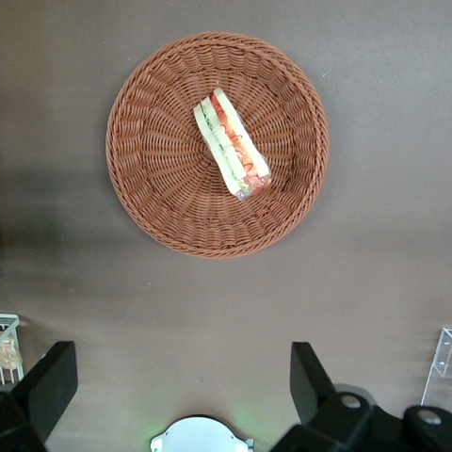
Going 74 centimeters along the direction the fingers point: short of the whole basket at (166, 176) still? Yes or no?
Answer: No
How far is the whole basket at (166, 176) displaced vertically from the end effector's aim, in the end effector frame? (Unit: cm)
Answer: 6.9 centimeters up
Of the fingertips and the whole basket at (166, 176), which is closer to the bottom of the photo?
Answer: The fingertips
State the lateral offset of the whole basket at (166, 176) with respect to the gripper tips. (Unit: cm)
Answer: 5.5 centimeters left
